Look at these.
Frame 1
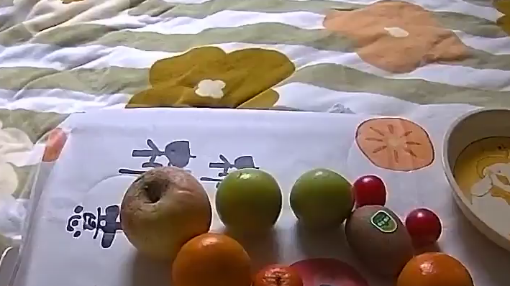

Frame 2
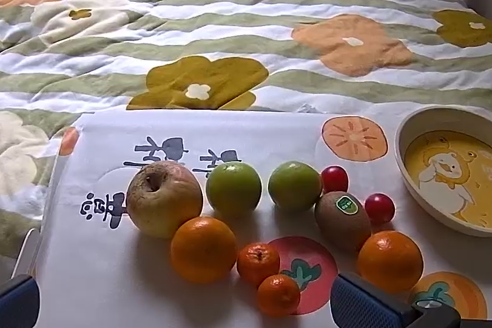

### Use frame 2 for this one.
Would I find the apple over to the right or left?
Left

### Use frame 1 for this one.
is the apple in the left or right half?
Left

